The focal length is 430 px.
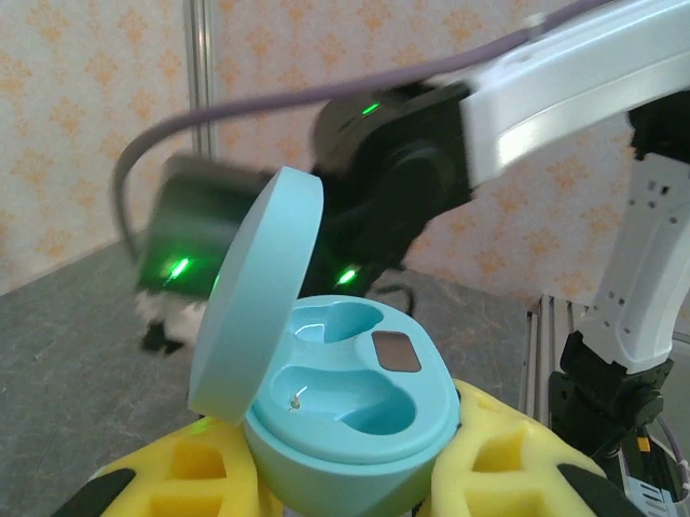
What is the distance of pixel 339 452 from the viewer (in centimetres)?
6.6

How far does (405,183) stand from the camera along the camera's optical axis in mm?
185

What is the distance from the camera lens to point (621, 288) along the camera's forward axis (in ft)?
1.216

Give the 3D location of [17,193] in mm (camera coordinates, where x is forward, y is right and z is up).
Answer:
(600, -460, 95)

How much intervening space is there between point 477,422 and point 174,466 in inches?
2.06

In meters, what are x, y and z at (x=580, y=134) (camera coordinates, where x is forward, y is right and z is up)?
(0.632, 0.362, 0.189)

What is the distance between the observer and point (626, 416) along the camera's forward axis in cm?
41.0

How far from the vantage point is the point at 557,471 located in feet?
0.212

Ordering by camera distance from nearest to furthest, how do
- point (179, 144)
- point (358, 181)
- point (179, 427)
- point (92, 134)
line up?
point (358, 181), point (179, 427), point (92, 134), point (179, 144)

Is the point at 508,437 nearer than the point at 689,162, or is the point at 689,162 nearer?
the point at 508,437

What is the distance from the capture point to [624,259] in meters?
0.361

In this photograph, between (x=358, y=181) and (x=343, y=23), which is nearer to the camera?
(x=358, y=181)

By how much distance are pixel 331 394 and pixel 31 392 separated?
1.716ft

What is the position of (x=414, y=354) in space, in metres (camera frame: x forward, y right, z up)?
(0.090, 0.016, -0.020)

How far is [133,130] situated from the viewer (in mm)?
751

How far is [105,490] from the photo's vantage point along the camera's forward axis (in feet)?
0.207

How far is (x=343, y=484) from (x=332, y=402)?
17 millimetres

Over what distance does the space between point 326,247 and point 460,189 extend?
7.2cm

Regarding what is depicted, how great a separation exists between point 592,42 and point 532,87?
3.9 cm

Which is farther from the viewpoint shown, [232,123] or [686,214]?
[232,123]

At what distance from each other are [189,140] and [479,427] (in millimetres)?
920

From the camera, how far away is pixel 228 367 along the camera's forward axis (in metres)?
0.066

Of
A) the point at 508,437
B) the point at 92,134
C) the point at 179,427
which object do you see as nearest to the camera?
the point at 508,437
